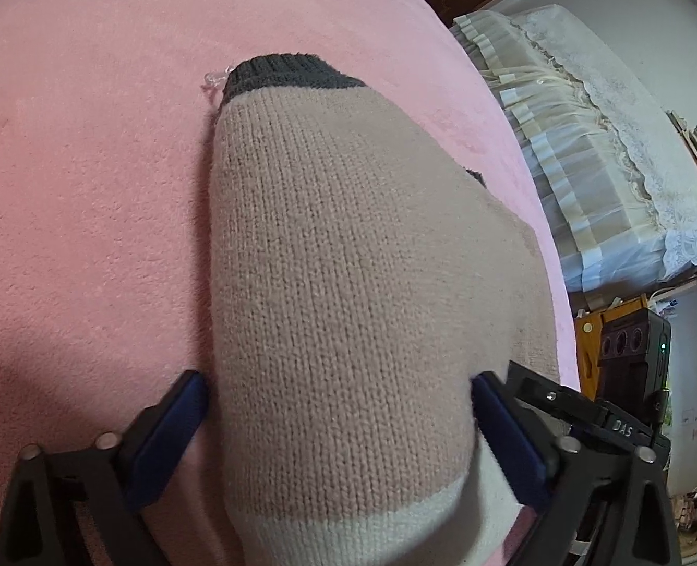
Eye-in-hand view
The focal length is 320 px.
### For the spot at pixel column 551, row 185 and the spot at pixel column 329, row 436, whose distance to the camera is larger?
The spot at pixel column 551, row 185.

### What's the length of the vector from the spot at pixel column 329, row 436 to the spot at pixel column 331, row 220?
5.7 centimeters.

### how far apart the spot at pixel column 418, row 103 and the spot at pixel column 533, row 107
107.8 centimeters.

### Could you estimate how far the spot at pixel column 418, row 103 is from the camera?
22.0 centimeters.

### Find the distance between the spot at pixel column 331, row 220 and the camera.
8.9 centimeters.

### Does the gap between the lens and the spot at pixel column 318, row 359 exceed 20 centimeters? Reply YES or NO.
NO.

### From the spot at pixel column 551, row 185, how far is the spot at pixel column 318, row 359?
112.1 centimeters.

